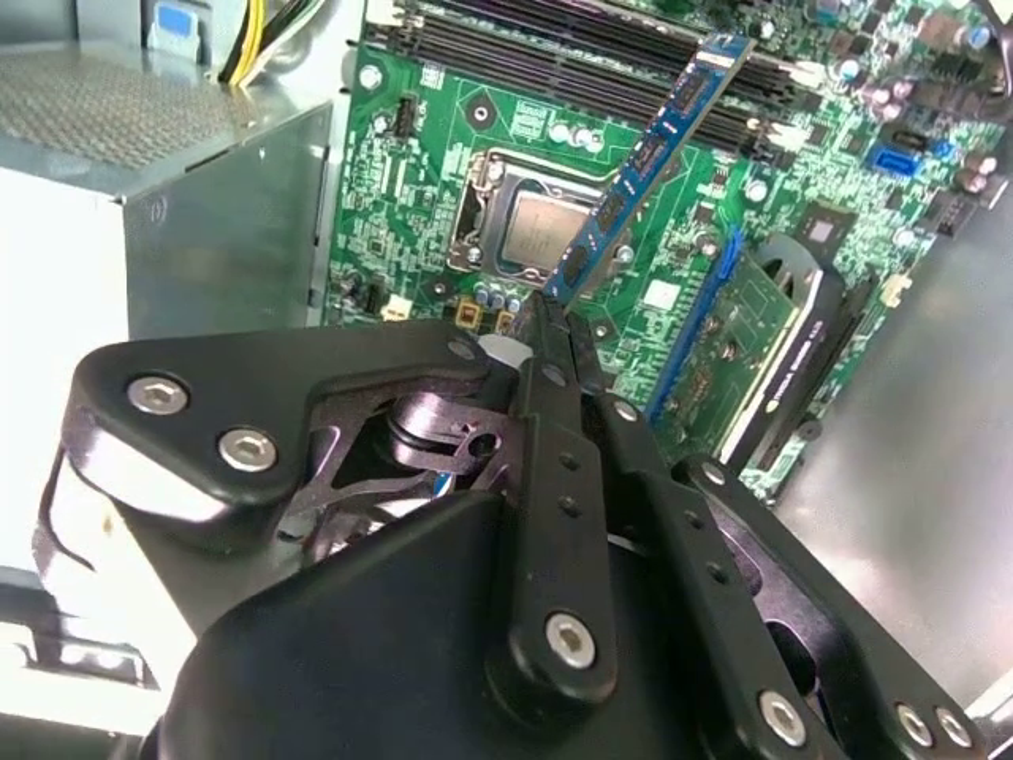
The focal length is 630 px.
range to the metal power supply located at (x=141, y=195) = 12.5 cm
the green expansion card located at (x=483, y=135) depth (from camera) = 24.4 cm
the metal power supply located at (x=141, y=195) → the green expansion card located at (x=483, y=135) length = 14.7 cm
